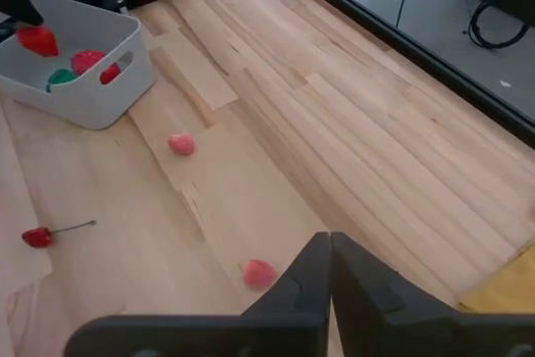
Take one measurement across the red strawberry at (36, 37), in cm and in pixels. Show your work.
Real size ~ 3.3 cm
Edges: (36, 27), (37, 53)
Apparent size = sqrt((37 - 36)**2 + (53 - 27)**2) = 26 px
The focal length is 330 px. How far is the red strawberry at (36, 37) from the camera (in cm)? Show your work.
Depth = focal length * real size / apparent size = 330 * 3.3 / 26 = 41.9 cm
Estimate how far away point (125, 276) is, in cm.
32.3
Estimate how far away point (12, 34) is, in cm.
45.2
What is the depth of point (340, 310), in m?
0.089
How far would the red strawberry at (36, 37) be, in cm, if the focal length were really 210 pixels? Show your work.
Depth = focal length * real size / apparent size = 210 * 3.3 / 26 = 26.7 cm
